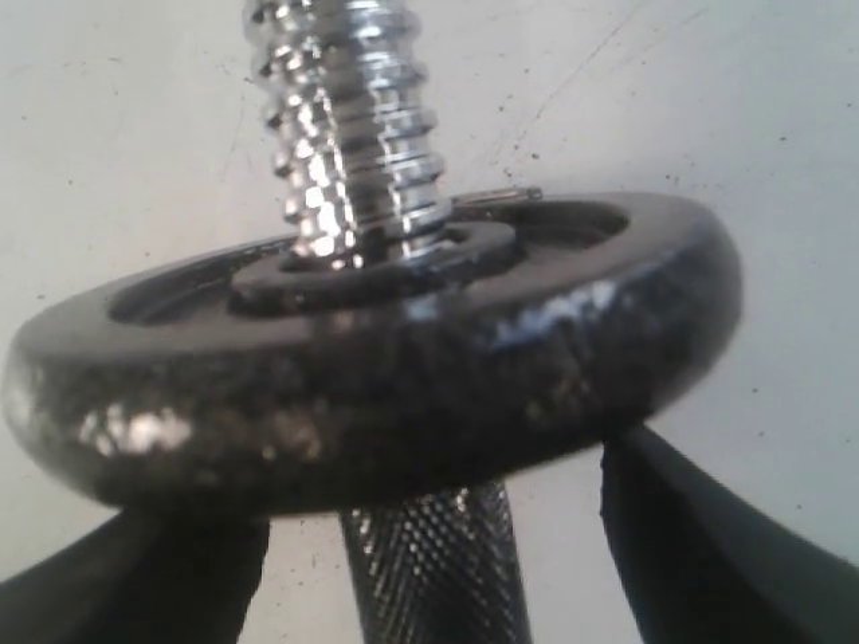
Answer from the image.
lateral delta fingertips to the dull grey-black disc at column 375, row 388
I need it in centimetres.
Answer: Left 0.5cm.
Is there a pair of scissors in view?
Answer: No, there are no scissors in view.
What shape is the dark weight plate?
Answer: It is a round disc with a hole in the middle.
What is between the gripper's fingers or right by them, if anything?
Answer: A dumbbell bar with a weight plate
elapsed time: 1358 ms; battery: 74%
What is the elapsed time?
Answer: 1358 ms
